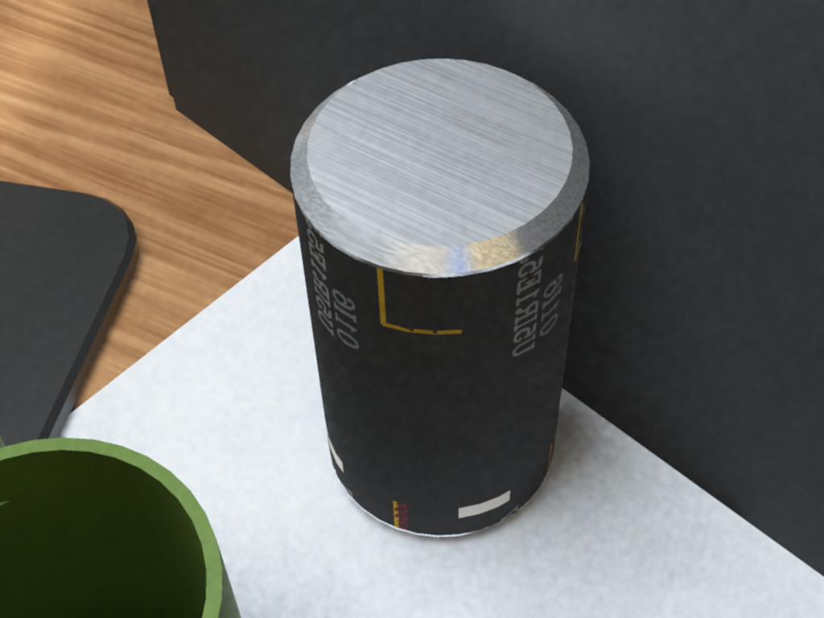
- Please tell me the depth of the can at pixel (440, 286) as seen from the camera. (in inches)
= 10.0
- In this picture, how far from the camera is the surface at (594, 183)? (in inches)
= 11.9
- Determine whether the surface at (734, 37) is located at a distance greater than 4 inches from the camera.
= Yes.
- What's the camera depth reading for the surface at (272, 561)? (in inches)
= 13.4
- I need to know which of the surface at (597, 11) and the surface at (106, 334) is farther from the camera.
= surface at (106, 334)
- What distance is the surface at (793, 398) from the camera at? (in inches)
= 11.7
